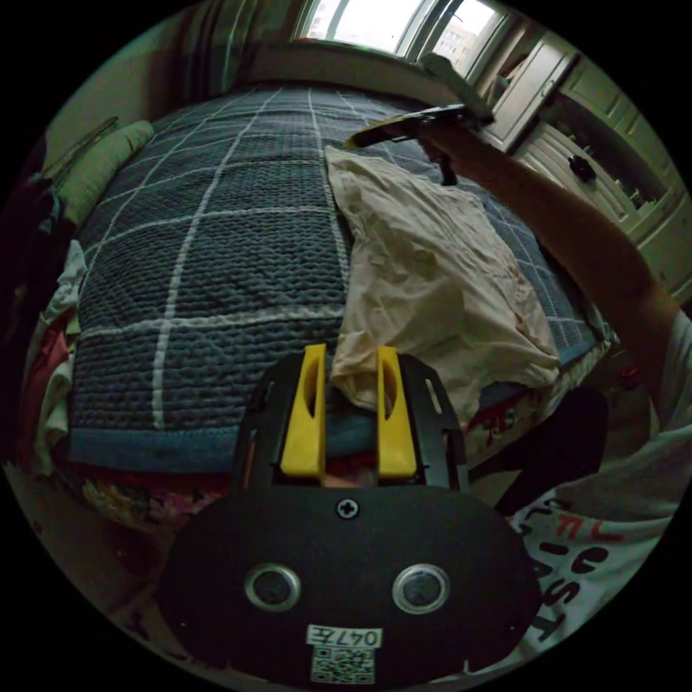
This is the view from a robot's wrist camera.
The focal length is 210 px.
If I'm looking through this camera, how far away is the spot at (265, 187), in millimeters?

328 mm

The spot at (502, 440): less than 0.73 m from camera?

Yep

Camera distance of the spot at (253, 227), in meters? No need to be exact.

0.29 m

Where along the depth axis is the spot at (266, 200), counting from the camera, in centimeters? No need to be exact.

31 cm

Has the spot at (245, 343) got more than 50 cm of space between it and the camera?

Nope

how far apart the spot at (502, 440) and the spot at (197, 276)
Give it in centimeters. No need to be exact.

56 cm

